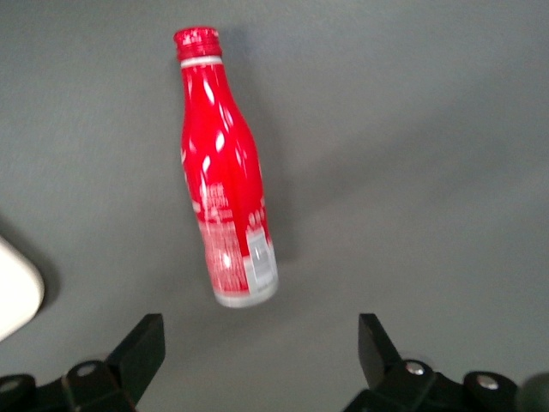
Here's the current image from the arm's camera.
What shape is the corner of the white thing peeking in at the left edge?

Smoothly rounded

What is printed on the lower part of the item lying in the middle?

It has small white lettering and a pale rectangular patch that looks like a barcode.

If we only count the gripper's forward direction, how far is the spot at 12,291 from the fingertips (millimeters)? Just the number.

89

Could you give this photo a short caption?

Red bottle on a grey surface

How much higher or lower than the tool line is the bottle at 221,207, as seen by the wrist camera (millimeters)?

up by 45

How far should you strafe to line up with the spot at 12,291 (millimeters)?

left by 192

